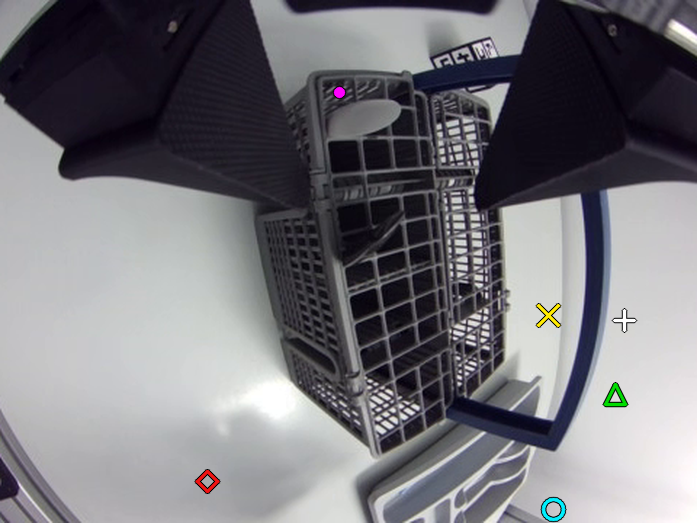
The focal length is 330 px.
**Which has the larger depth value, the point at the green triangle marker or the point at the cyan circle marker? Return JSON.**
{"estimate": "point at the cyan circle marker"}

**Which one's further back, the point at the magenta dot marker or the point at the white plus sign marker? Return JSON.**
{"estimate": "point at the white plus sign marker"}

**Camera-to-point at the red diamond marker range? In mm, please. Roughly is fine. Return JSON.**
{"estimate_mm": 226}

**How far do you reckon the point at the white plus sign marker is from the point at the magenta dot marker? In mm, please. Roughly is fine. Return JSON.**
{"estimate_mm": 713}

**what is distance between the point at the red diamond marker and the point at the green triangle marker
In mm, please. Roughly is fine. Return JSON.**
{"estimate_mm": 825}

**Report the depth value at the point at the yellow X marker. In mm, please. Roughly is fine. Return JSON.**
{"estimate_mm": 572}

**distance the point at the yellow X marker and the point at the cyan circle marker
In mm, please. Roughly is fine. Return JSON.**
{"estimate_mm": 816}

